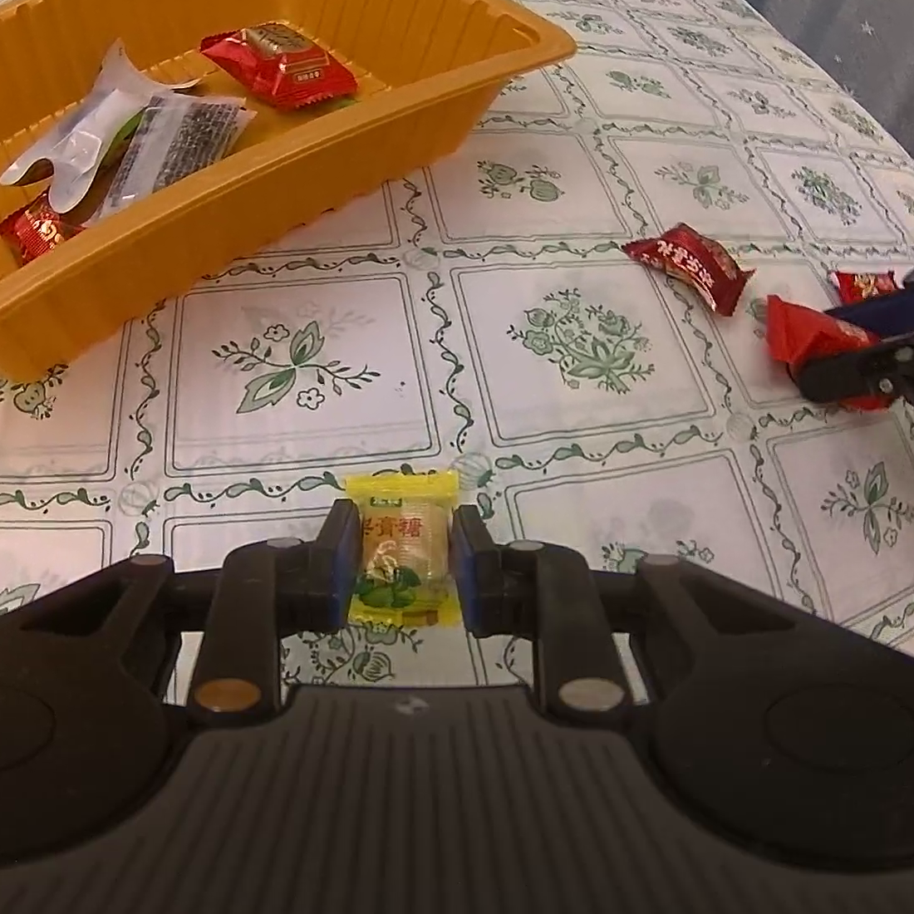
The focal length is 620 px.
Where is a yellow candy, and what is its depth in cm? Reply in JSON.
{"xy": [400, 548], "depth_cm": 14.1}
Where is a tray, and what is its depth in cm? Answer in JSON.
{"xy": [11, 306], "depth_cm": 13.0}
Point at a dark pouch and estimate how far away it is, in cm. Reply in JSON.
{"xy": [177, 141], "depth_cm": 22.4}
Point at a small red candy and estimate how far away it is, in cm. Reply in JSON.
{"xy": [37, 231], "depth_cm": 20.1}
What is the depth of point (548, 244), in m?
0.242
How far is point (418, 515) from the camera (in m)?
0.147
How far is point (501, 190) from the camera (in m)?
0.258
